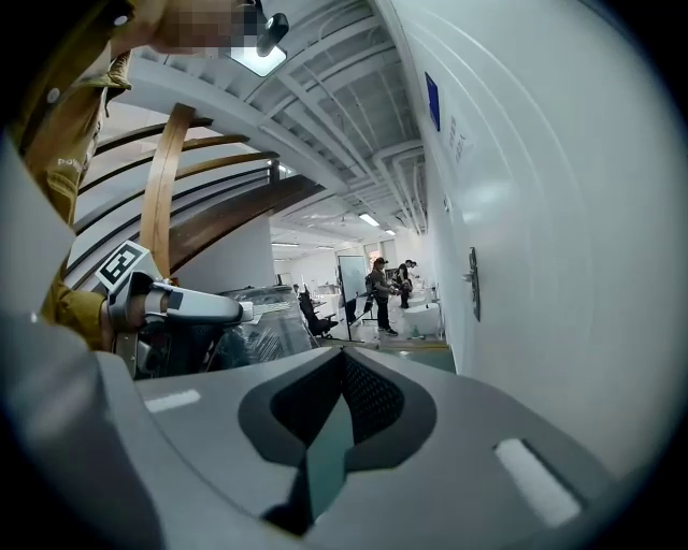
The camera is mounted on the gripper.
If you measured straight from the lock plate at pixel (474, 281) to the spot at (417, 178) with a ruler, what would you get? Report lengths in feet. 6.2 feet.
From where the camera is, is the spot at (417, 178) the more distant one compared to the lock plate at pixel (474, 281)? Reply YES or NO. YES.
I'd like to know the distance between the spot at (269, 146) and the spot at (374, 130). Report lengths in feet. 3.6 feet.
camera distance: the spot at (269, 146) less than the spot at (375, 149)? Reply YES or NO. YES.
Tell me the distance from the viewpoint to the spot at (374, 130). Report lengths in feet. 4.7 feet.
